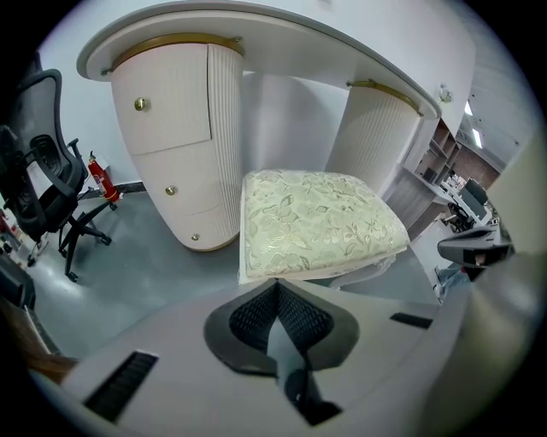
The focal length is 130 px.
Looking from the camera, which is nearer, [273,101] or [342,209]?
[342,209]

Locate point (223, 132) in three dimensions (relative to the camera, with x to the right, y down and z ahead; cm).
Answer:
(-13.3, -22.2, 28.8)

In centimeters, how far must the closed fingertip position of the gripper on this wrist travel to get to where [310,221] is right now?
9.7

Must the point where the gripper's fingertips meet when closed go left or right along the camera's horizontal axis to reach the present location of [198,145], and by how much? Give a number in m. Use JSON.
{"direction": "left", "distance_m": 0.190}

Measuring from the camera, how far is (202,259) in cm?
52.3

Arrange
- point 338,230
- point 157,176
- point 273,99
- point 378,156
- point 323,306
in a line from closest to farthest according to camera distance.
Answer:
1. point 323,306
2. point 338,230
3. point 157,176
4. point 378,156
5. point 273,99

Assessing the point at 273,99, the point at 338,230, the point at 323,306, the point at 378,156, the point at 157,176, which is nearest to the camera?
the point at 323,306

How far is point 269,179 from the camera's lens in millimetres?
251

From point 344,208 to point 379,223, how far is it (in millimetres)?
75

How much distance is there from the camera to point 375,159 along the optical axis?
14.83 inches

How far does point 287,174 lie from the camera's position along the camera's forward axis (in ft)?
0.888

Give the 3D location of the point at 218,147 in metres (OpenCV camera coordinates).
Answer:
(-0.149, -0.187, 0.302)

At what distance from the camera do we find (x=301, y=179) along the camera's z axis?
0.260 m

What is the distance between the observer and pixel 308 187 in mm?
244

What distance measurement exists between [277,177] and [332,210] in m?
0.126

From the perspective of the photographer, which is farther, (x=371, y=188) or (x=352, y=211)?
(x=371, y=188)

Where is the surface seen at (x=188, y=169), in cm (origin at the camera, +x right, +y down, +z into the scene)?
(-21.9, -12.3, 28.2)

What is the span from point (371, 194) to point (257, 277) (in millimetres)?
317

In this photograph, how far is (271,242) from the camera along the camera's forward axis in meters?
0.157

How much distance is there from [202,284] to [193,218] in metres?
0.286

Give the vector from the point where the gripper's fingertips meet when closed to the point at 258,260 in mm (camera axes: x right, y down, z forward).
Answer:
(-26, -4, 33)

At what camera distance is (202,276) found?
47.9 cm

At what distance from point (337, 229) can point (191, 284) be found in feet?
1.897

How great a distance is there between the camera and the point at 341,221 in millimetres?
190

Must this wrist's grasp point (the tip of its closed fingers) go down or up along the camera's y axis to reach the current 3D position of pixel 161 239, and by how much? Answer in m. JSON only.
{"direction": "down", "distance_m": 0.060}

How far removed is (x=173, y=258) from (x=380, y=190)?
101.5 cm

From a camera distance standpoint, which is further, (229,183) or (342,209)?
(229,183)
